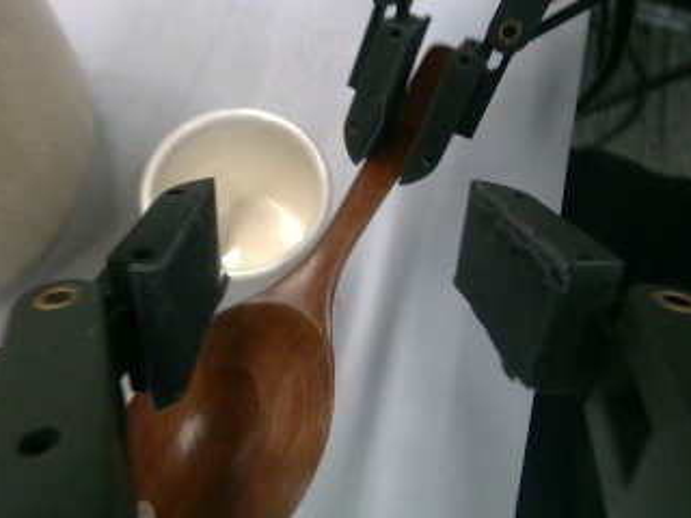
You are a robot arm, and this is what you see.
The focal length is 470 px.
Prompt: Is it the case that pixel (674,242) is closer to the camera than pixel (404,318)?
Response: No

Prompt: I need to know if pixel (290,344) is closer than 2in to the camera.
Response: No

Prompt: Camera distance of pixel (31,307)? In inches, please. Leave out the unit.
Response: 3

Prompt: Seen from the camera, which is farther off, pixel (499,320) or pixel (672,126)?
Response: pixel (672,126)

Prompt: is pixel (80,119) closer than 10in to the camera
Response: Yes

Prompt: distance from pixel (674,242) to pixel (404,318)? In inches, please. Leave out the unit.
Response: 8

